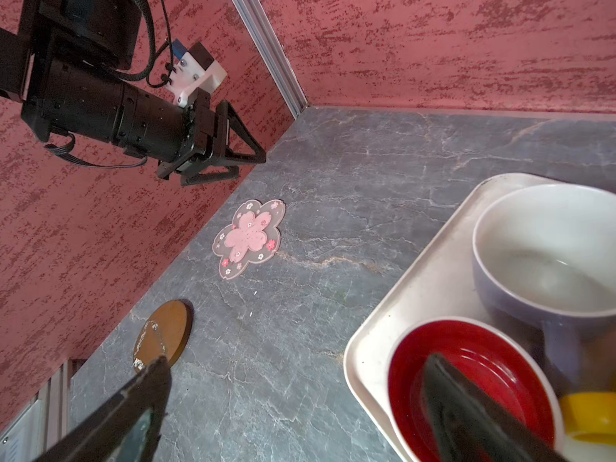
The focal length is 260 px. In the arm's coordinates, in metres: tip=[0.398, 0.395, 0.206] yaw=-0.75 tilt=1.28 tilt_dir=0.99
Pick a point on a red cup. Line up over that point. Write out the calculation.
Red cup: at (488, 360)
Spot straight below the gripper: (399, 435)
Offset right in the image ≈ 0.076 m
Offset up in the image ≈ 0.027 m
Image right, in the arm's axes = (cos(yaw), sin(yaw)) = (cos(-0.75), sin(-0.75)) = (0.732, -0.682)
Image up, in the arm's axes = (-sin(yaw), cos(yaw)) = (0.682, 0.732)
Move = offset right * image right + offset up * image up = 0.076 * (0.732, -0.682) + 0.027 * (0.682, 0.732) = (0.074, -0.032) m
Target = tip + move = (0.398, 0.395) + (0.074, -0.032) = (0.472, 0.363) m
Length of the move = sqrt(0.074^2 + (-0.032)^2) = 0.081 m
Lined up before moving (within 0.02 m)? 0.081 >= 0.02, so no
